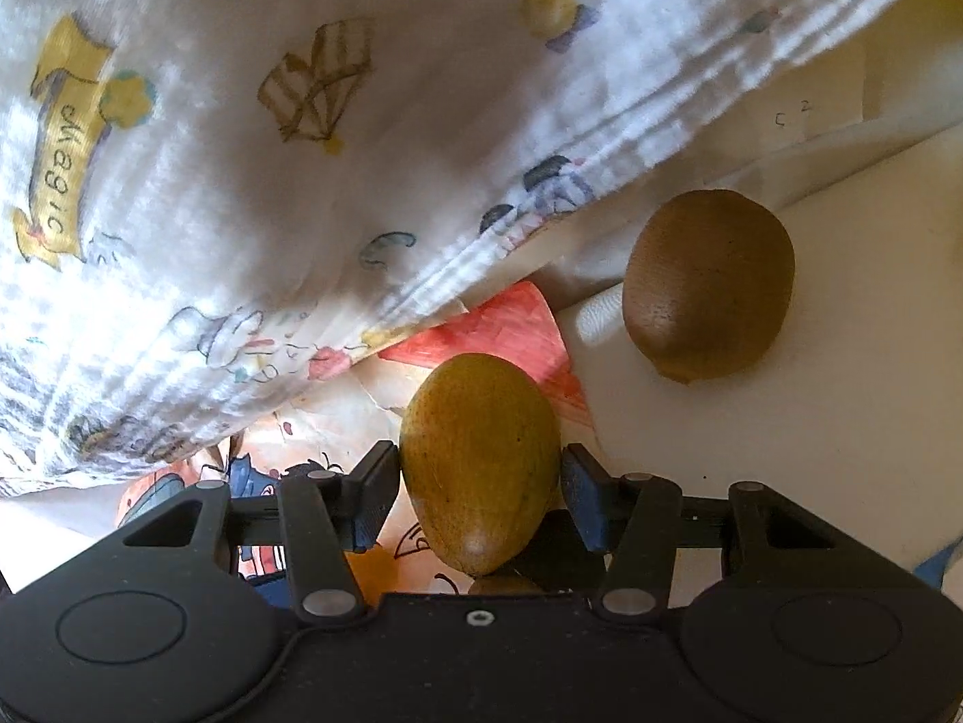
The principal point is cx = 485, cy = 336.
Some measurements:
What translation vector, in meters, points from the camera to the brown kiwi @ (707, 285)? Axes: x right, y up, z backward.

0.067, 0.014, -0.139

